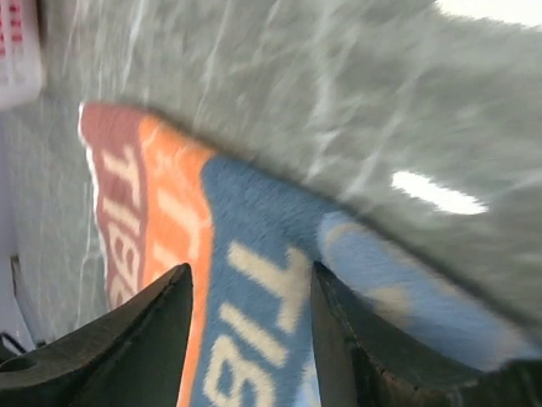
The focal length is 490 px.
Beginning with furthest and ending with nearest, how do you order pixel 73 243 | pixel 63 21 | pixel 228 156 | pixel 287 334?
1. pixel 73 243
2. pixel 63 21
3. pixel 228 156
4. pixel 287 334

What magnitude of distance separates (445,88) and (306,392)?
105 mm

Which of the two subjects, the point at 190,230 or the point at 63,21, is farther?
the point at 63,21

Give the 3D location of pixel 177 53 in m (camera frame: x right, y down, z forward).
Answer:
(-0.041, -0.065, 0.212)

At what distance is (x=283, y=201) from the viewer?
155mm

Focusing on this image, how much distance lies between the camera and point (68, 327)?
491mm

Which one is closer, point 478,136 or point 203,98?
point 478,136

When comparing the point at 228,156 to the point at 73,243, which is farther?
the point at 73,243

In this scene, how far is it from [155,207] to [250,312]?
0.081 meters

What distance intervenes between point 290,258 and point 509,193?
2.87 inches

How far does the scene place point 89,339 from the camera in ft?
0.286

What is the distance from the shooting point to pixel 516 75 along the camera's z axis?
97 mm

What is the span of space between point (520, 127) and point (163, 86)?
0.169 m

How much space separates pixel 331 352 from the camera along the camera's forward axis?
0.101 metres

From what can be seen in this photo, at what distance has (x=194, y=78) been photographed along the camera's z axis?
20.4 cm

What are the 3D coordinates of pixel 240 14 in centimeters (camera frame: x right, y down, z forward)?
(-1.1, -6.6, 17.0)

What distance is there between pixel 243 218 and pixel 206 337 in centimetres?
6.6

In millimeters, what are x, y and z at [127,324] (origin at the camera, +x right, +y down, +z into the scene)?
(-28, 24, 94)

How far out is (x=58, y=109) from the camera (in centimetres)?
39.0

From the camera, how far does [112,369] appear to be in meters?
0.075

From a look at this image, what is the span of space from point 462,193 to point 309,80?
0.194 feet

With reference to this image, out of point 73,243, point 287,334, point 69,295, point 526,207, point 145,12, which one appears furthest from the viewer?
point 69,295

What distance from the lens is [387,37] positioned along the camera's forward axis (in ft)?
0.399
